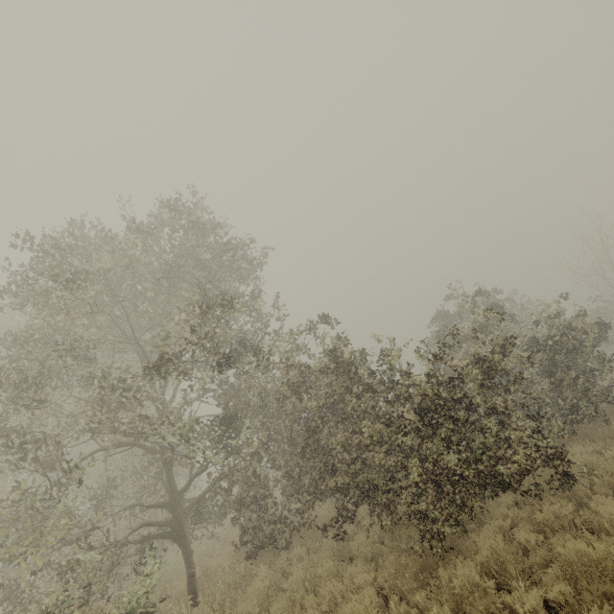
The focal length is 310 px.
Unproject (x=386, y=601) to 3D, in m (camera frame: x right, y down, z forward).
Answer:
(1.55, 5.76, 6.02)

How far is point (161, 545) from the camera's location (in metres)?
15.5

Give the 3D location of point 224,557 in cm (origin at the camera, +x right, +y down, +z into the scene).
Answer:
(-287, 867, 1061)

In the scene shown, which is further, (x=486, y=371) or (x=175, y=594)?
(x=175, y=594)

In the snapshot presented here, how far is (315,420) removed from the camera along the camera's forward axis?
970 centimetres

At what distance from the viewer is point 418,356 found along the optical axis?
661cm

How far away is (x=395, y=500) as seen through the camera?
6906mm

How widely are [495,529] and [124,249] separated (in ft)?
39.4

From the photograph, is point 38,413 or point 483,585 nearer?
point 483,585

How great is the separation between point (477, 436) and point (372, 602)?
11.2 ft

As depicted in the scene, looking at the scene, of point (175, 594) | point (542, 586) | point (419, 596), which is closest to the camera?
point (542, 586)

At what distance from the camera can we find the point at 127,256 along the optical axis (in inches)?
351

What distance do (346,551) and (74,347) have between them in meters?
8.67

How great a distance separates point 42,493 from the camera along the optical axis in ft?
22.3

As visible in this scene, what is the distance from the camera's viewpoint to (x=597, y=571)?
4.03 metres

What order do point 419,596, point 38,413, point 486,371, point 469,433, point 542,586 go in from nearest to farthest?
point 542,586 → point 419,596 → point 469,433 → point 486,371 → point 38,413

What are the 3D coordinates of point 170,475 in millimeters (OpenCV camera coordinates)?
(-4258, 5244, 9562)

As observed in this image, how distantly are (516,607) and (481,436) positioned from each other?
2.38 m

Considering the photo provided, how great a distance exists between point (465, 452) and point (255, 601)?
18.5 ft

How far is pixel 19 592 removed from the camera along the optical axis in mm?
8289

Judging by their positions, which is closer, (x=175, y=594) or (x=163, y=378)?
(x=163, y=378)
